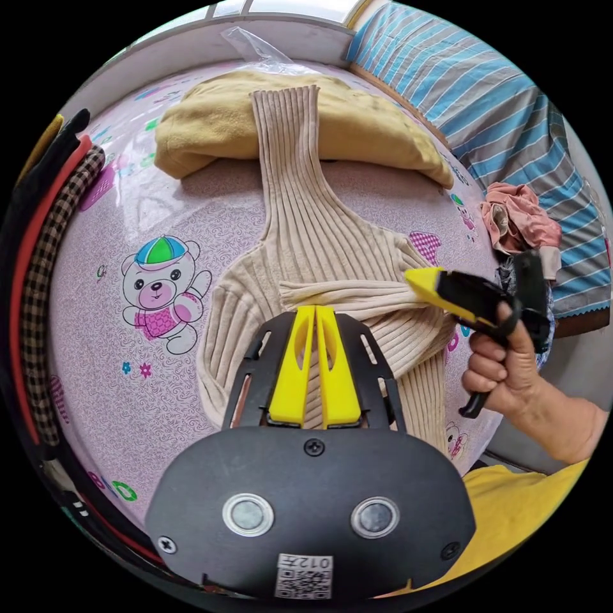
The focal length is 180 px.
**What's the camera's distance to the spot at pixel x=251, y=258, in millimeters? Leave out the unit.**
177

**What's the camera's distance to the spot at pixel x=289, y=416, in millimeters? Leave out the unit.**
62

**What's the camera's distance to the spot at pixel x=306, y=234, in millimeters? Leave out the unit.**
206

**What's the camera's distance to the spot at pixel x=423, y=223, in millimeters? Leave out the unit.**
291

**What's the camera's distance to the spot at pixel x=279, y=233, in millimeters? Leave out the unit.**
199

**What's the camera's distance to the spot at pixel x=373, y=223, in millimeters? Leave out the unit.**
252

